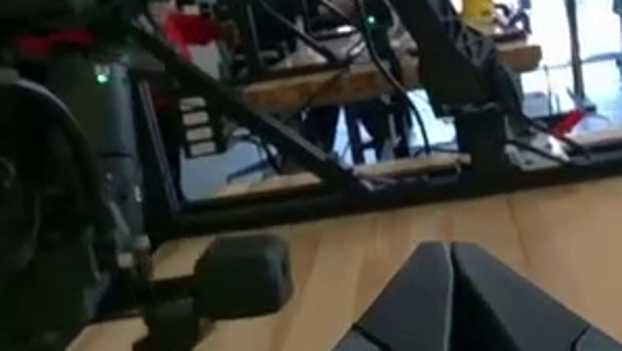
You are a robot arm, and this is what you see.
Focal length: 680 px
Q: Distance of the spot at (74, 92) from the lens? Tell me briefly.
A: The spot at (74, 92) appears at a camera distance of 0.317 m.
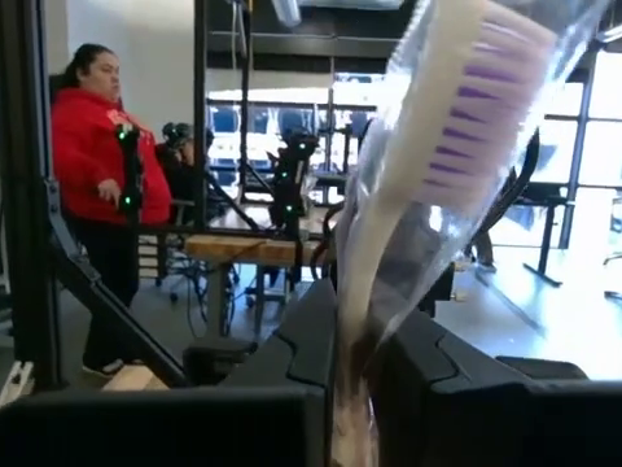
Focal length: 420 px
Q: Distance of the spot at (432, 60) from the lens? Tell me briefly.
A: The spot at (432, 60) appears at a camera distance of 0.068 m.
